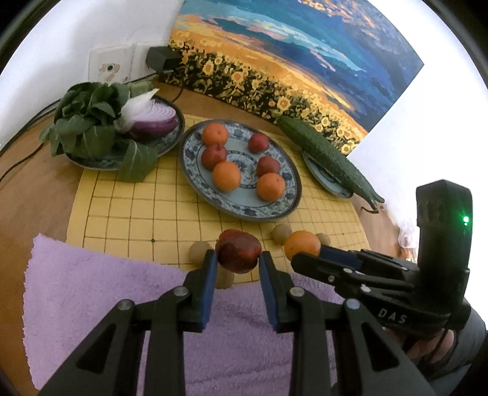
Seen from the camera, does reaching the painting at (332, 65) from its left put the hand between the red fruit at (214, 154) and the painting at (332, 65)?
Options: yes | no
yes
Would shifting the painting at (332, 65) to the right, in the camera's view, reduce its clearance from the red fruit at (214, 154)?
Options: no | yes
no
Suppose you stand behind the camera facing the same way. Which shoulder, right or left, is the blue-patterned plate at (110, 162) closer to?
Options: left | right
left
